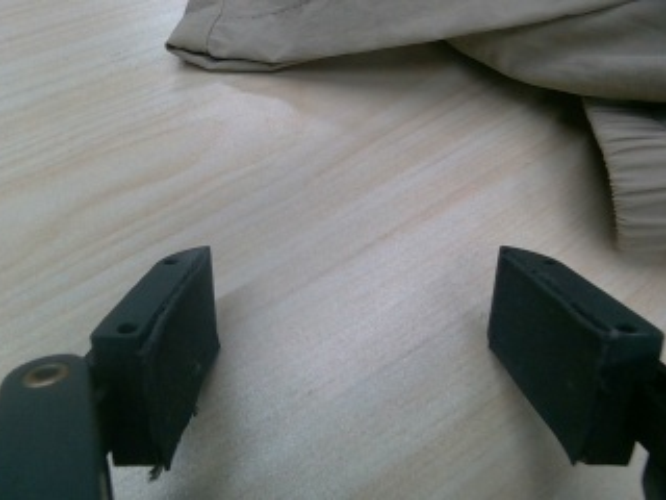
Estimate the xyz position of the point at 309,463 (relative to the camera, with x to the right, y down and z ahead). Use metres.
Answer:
(-0.005, 0.046, 0.098)

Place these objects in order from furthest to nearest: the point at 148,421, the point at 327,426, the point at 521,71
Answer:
1. the point at 521,71
2. the point at 327,426
3. the point at 148,421

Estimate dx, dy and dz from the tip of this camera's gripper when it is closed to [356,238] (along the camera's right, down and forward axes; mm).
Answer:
(3, -11, 12)

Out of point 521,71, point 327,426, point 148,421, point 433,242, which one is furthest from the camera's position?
point 521,71

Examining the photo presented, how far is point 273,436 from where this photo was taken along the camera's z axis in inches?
3.93

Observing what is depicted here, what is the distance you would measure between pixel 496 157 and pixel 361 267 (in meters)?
0.06

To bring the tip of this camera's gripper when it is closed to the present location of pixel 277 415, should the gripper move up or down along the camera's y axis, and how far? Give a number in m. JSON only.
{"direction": "down", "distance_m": 0.030}

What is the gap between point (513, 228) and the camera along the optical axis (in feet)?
0.43

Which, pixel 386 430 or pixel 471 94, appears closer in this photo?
pixel 386 430

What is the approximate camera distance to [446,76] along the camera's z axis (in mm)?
162

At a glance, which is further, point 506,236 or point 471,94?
point 471,94

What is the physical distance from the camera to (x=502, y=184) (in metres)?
0.14

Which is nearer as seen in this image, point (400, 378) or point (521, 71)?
point (400, 378)

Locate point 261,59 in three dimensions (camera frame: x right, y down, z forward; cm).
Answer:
(-2.5, -6.7, 15.8)

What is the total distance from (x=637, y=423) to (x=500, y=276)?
3.2 centimetres

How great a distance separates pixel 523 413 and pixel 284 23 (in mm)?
146

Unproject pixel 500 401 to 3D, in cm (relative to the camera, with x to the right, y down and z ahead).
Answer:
(3.9, 3.5, 10.7)

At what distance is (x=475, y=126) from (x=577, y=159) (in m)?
0.03

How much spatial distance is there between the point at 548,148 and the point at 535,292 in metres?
0.09

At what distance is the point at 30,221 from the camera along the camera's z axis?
12.4 centimetres

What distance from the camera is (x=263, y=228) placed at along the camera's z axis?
0.13m

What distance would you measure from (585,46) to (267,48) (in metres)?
0.10

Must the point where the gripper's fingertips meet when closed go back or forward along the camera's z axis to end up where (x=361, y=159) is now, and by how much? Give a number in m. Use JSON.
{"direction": "forward", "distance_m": 0.027}

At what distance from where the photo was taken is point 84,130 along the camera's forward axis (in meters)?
0.14

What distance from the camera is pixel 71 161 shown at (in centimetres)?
13.5

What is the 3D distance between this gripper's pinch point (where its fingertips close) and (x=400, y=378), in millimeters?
26

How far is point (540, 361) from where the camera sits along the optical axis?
0.08 meters
